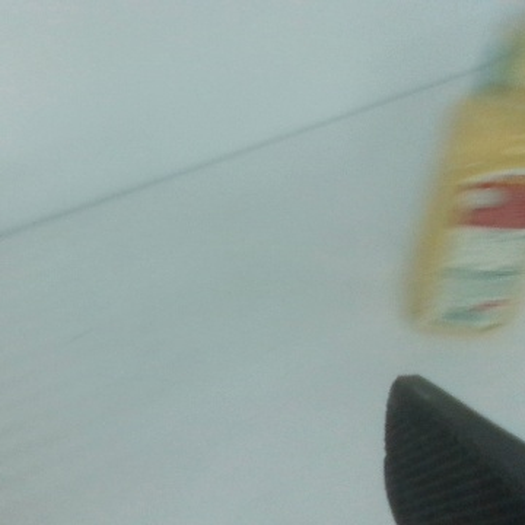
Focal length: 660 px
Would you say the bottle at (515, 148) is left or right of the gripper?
Right

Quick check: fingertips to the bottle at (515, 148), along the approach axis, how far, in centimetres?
19.4 cm

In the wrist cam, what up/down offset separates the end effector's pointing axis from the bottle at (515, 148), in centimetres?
Up by 0.9 cm

